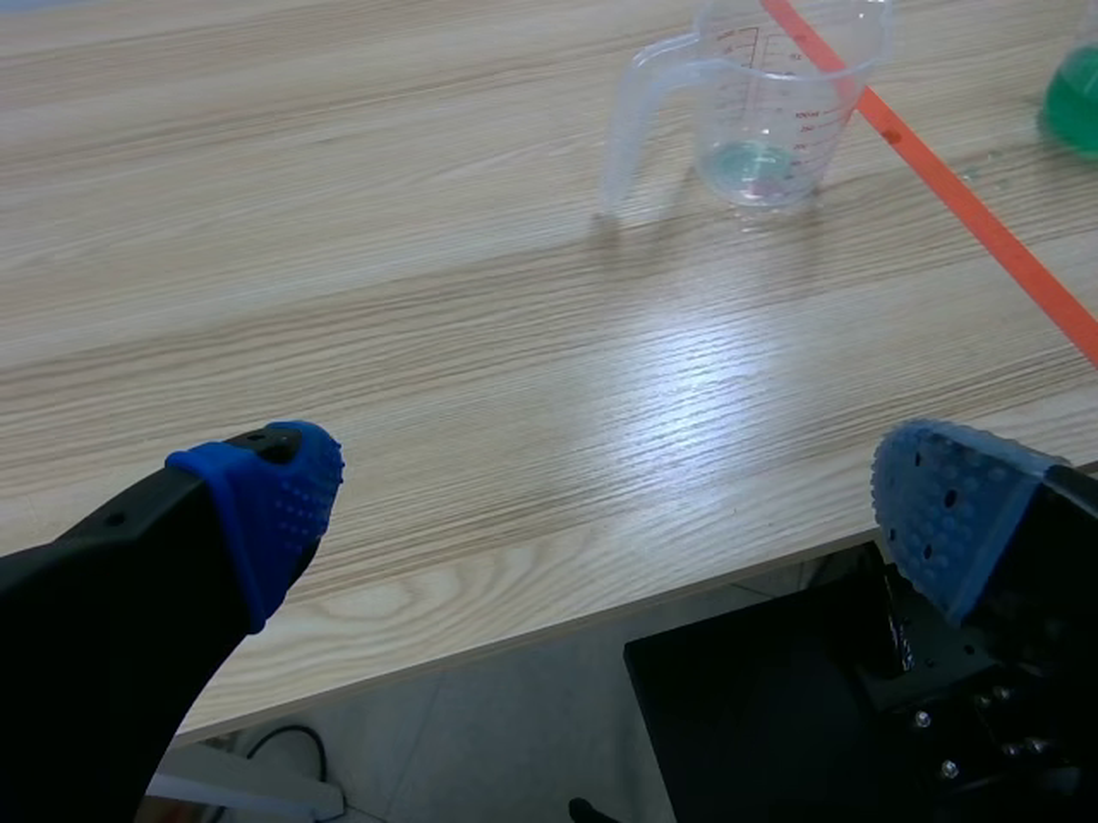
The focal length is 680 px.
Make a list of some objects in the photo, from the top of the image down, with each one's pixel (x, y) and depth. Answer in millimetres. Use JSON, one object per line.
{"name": "clear plastic measuring cup", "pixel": [776, 84], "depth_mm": 302}
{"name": "orange tape strip", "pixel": [1028, 271], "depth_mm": 341}

